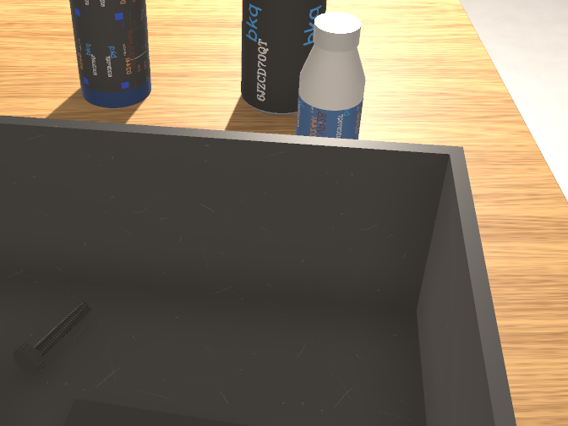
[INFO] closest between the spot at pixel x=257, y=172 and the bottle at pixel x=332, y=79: spot at pixel x=257, y=172
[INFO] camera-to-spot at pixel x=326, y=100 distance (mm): 534
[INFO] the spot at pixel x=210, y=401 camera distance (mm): 443
